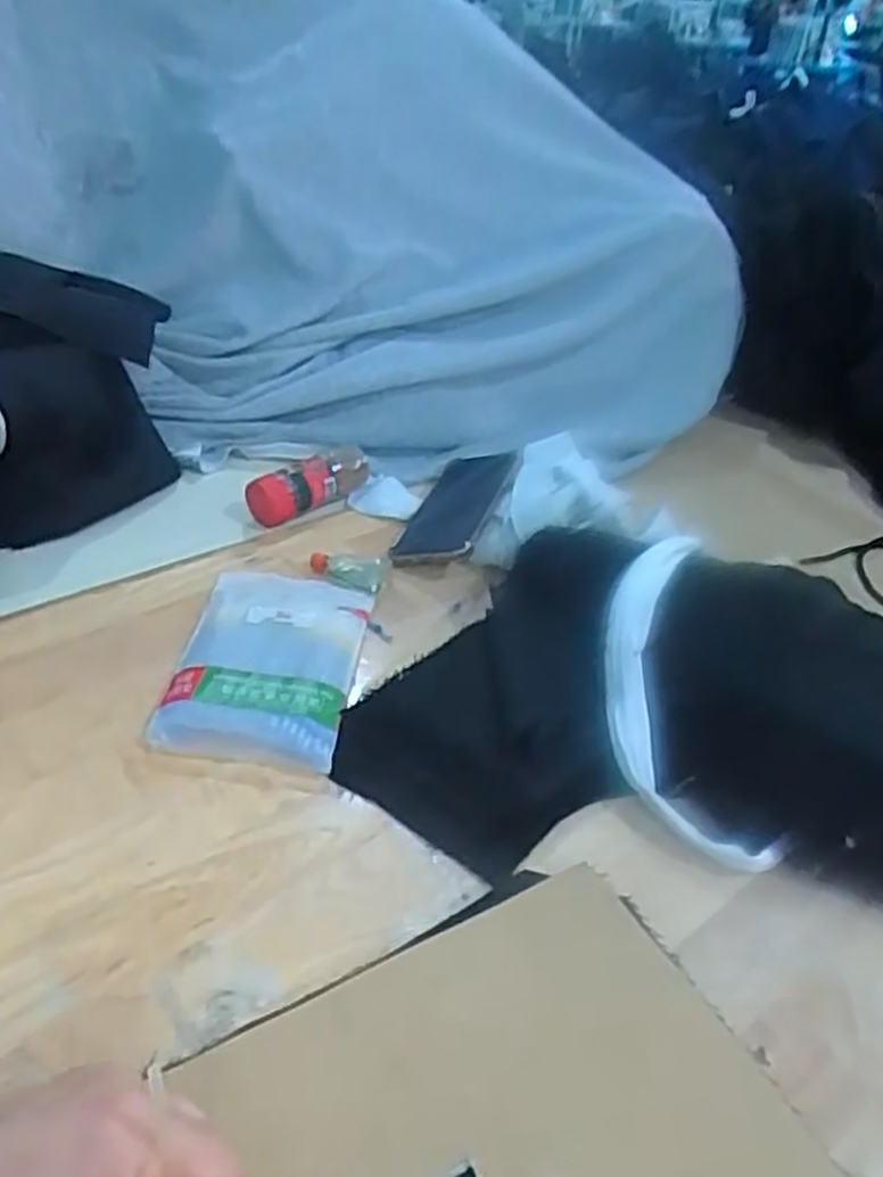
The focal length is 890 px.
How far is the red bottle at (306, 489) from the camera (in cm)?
76.8
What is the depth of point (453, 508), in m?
0.73
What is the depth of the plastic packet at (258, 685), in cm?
59.4
